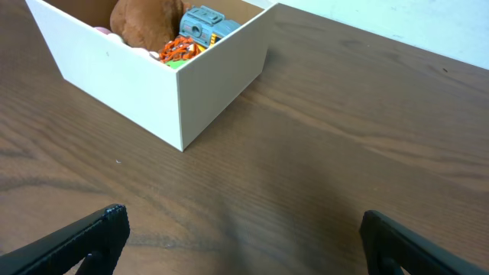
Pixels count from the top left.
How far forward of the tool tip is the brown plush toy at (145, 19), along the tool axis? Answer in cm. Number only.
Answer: 24.9
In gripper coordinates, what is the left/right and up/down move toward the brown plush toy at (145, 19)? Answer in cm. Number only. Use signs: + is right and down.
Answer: [-11.6, -7.6]
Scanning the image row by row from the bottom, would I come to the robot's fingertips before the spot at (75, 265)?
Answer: no
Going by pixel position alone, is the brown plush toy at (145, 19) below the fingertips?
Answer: no
